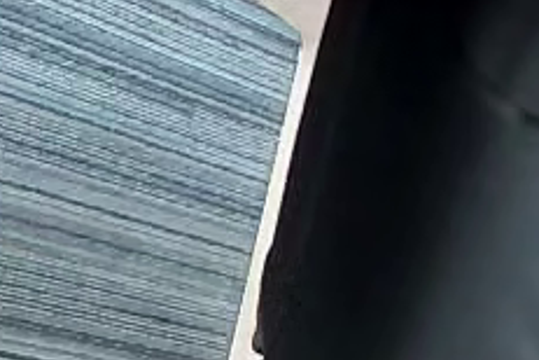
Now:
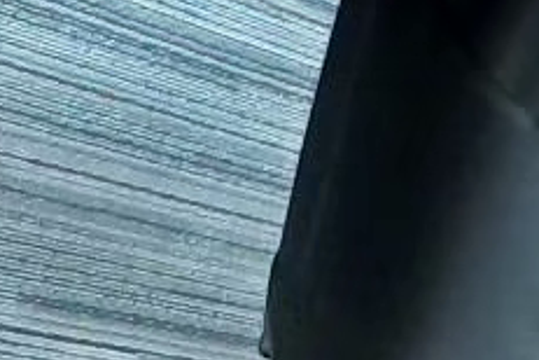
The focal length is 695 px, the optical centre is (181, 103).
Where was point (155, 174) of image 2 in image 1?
[108, 193]
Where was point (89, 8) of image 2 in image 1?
[49, 29]
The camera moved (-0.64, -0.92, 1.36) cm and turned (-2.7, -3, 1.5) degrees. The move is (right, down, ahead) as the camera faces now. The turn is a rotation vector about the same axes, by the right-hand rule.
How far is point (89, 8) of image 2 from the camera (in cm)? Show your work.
In image 1: (49, 29)
Lens distortion: small
With the camera's turn undone = (49, 29) rotated by (2.7, 3, -1.5) degrees = (83, -1)
Shift in y = -1 - 8 = -9 px, too small to triangulate
Estimated depth ≈ 53.1 cm
